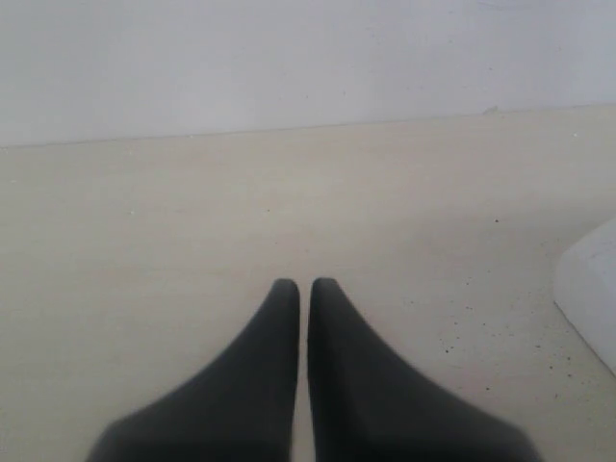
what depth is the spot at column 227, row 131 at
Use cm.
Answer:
69.7cm
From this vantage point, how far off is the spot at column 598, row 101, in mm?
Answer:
731mm
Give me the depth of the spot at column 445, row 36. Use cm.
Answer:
65.1cm
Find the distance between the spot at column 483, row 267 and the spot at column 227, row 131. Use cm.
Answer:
42.0cm
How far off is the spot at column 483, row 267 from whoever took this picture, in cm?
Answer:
42.3cm
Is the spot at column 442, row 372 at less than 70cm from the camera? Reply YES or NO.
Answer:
YES
